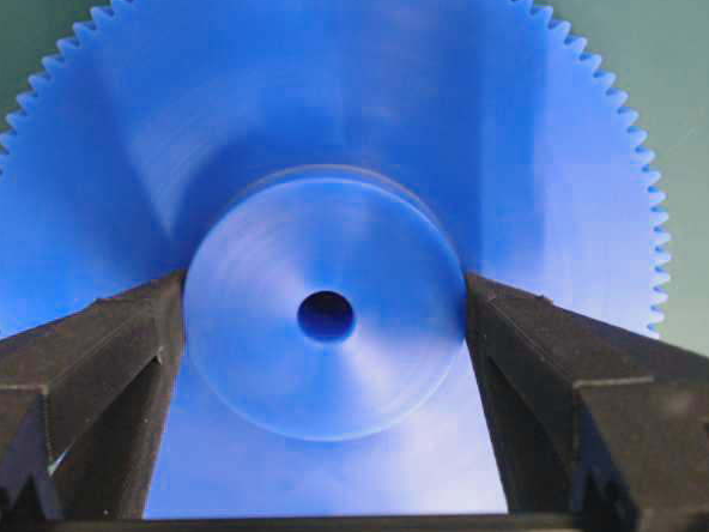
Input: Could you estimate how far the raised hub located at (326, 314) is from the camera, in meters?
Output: About 0.176 meters.
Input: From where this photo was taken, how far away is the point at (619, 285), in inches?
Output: About 7.2 inches.
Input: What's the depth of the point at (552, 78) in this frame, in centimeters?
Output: About 16.6 centimeters.
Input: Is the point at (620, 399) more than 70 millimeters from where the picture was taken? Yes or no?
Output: Yes.
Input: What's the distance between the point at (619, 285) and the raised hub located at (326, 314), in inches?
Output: About 2.8 inches.
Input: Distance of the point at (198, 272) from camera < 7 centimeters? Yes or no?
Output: No.
